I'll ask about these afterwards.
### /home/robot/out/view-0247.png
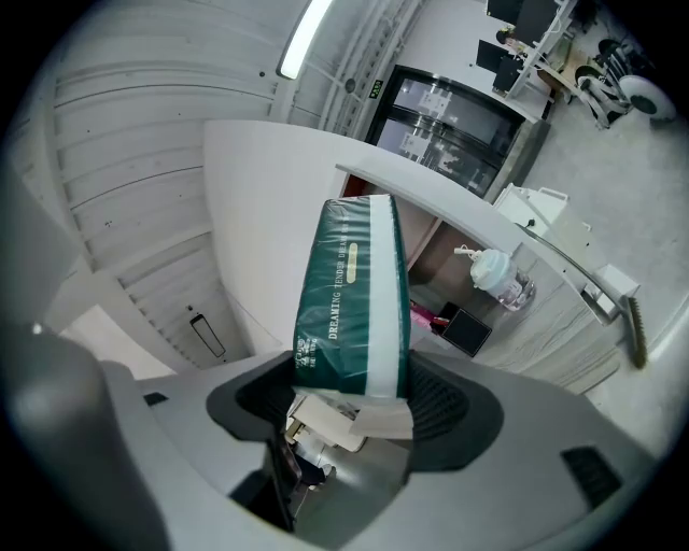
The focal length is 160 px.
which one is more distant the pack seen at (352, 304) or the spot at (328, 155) the spot at (328, 155)
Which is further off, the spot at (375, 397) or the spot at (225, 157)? the spot at (225, 157)
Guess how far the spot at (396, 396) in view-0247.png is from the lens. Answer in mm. 70 mm
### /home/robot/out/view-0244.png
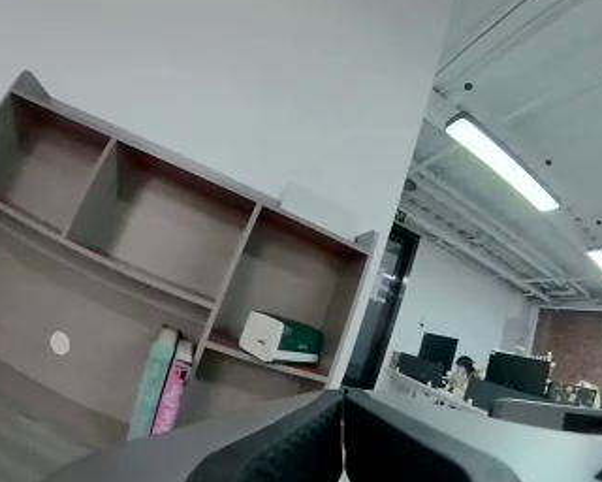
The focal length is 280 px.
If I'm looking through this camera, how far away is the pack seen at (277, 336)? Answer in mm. 477 mm
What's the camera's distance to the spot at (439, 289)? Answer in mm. 3719 mm
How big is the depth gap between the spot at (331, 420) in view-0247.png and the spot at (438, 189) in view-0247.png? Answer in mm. 870 mm
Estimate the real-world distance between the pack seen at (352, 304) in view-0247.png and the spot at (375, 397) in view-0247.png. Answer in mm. 51 mm
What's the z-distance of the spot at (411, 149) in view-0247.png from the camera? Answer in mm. 2348 mm
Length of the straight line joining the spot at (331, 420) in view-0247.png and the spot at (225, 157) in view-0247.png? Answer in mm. 2395 mm
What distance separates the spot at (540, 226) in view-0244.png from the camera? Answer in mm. 2603 mm
